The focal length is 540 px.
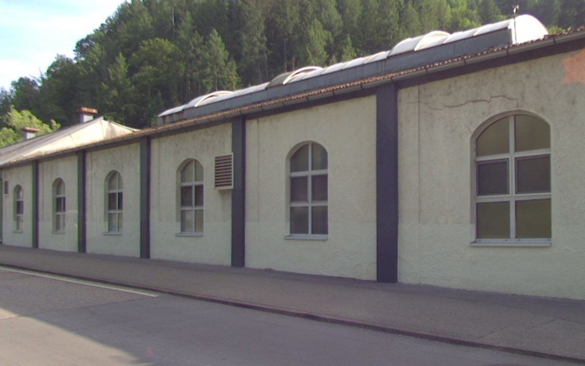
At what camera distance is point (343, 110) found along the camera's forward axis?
1164 cm

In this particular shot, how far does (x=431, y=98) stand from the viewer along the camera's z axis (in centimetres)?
998

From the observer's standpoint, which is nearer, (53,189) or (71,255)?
(71,255)

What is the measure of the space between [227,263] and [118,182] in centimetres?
719

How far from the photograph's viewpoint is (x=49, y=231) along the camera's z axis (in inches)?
941

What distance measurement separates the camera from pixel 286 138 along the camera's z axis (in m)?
13.0

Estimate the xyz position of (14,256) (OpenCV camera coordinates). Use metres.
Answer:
(-6.31, 1.65, 13.05)

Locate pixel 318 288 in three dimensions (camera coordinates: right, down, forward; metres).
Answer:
(0.53, 2.04, 10.64)

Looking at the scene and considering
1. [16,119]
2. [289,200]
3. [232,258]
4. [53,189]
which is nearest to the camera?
[289,200]

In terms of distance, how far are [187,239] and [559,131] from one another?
35.7ft

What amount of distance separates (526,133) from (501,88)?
0.88 metres

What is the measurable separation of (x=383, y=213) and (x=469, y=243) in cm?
189

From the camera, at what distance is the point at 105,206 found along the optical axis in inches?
797

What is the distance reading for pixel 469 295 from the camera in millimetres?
9117

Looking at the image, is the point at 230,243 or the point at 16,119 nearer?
the point at 230,243

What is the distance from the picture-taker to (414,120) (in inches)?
404

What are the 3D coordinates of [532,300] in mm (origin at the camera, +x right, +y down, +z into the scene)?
(3896, 1855, 8293)

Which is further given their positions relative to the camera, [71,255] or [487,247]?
[71,255]

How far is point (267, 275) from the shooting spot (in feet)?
42.4

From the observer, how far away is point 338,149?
38.4 ft

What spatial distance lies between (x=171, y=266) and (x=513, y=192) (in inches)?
423

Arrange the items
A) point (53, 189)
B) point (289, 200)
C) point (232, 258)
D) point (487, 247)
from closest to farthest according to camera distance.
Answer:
point (487, 247)
point (289, 200)
point (232, 258)
point (53, 189)

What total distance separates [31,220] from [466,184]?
21.9 m
